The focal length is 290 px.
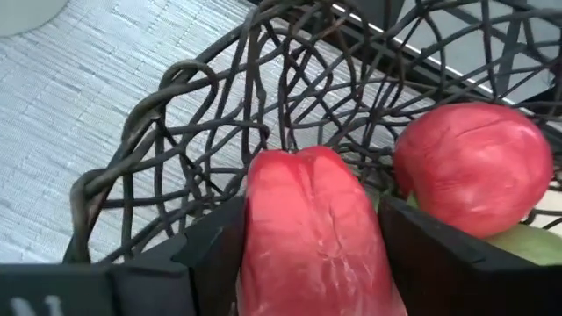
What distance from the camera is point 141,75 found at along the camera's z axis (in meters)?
0.209

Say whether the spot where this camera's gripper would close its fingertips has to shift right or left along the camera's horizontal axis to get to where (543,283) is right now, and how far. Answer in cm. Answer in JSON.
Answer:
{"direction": "right", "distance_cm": 3.0}

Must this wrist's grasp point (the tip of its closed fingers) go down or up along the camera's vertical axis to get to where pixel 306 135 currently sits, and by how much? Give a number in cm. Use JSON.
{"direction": "up", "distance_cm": 3.6}

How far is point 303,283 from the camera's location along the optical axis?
0.082m

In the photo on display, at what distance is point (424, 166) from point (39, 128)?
241mm

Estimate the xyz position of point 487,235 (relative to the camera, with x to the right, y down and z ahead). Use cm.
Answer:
(10.6, 4.0, 14.6)

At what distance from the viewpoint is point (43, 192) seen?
0.580 feet

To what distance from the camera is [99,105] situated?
0.649 ft

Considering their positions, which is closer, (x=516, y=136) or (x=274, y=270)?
(x=274, y=270)

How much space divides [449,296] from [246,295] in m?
0.054

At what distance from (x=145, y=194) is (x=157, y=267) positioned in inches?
5.73

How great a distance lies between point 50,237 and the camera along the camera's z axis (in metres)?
0.171

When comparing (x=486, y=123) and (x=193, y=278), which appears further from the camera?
(x=486, y=123)

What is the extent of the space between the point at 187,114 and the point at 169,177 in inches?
1.89

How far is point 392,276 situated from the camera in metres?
0.093

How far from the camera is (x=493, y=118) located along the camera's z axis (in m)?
0.144

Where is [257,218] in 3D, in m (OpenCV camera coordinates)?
(-0.008, 0.019, 0.092)

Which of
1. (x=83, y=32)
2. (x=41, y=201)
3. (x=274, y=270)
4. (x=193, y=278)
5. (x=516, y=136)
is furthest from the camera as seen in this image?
(x=83, y=32)

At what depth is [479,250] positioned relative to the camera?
6.3 cm

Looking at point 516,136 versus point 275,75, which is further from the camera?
point 275,75

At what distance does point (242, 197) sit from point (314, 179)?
0.027 meters

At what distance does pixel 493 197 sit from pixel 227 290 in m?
0.133

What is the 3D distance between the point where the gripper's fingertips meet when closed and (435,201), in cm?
7.9

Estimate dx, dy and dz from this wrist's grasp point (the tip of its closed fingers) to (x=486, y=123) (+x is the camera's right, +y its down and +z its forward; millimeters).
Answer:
(93, -37, 34)

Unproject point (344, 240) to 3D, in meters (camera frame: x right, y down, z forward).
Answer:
(0.019, 0.025, 0.088)

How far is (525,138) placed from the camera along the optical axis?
0.139 m

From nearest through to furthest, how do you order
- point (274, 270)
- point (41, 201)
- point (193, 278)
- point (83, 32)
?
1. point (193, 278)
2. point (274, 270)
3. point (41, 201)
4. point (83, 32)
